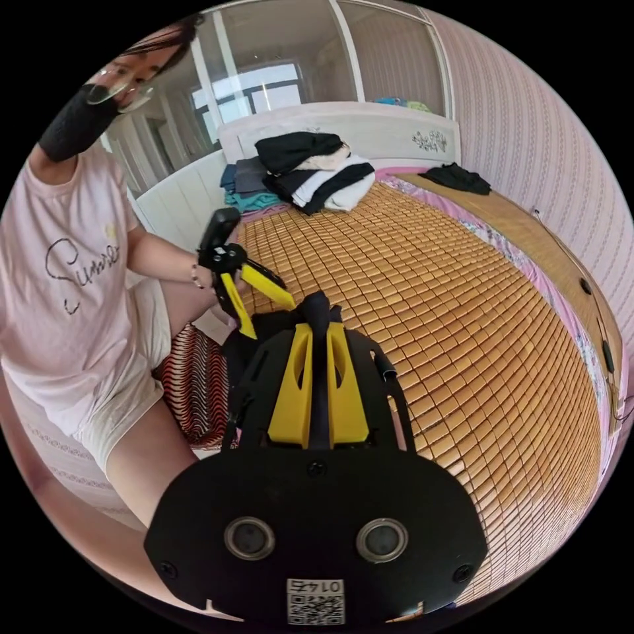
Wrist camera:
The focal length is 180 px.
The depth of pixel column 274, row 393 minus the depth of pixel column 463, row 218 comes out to -544 millimetres.
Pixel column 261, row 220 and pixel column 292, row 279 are 516 millimetres apart.
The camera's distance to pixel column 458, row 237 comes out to 530 millimetres.
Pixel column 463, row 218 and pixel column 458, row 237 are 239 millimetres apart.
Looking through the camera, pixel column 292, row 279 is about 502 millimetres away.
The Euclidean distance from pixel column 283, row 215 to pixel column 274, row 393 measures 903 millimetres.
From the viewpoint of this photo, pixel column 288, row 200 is 679 millimetres away.
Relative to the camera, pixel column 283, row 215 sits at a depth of 782 millimetres.
